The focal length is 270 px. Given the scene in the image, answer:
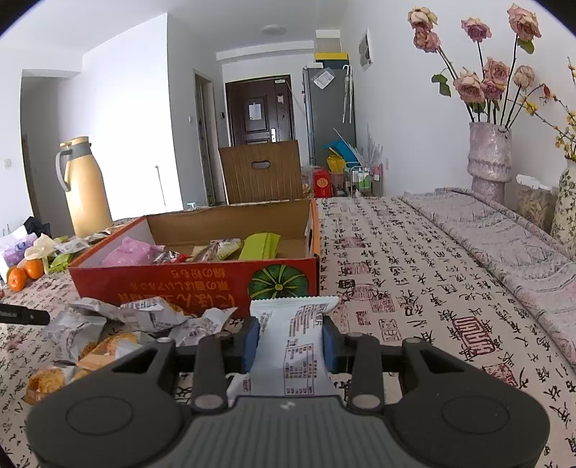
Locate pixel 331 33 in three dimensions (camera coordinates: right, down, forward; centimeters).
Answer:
(58.3, -311.1, 266.4)

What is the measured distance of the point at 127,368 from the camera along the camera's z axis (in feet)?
0.222

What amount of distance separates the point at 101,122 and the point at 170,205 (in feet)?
4.786

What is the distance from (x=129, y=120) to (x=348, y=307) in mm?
3214

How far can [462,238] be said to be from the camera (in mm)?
389

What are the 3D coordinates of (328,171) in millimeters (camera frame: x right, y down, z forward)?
(292, -665, 1930)

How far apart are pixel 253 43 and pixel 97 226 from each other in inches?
170.84

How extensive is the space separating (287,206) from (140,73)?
10.014ft

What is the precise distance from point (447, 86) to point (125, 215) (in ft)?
11.086

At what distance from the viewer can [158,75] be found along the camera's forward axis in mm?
2119

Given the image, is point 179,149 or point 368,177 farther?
point 179,149

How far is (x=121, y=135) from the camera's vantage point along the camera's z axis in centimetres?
239.7

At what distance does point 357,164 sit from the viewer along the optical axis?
245.0cm

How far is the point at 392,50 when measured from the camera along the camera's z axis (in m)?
1.212

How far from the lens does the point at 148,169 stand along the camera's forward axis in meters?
2.592

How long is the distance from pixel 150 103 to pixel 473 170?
9.847 ft

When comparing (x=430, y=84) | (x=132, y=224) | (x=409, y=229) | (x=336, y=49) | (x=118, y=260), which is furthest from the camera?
(x=336, y=49)

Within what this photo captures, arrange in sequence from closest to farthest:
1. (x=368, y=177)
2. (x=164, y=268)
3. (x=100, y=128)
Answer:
(x=164, y=268) → (x=368, y=177) → (x=100, y=128)

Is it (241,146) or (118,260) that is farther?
(241,146)

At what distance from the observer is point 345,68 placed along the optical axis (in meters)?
2.439

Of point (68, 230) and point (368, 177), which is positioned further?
point (68, 230)

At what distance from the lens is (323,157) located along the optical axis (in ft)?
9.625

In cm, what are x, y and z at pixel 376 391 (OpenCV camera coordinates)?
(2.2, 3.3, 6.0)
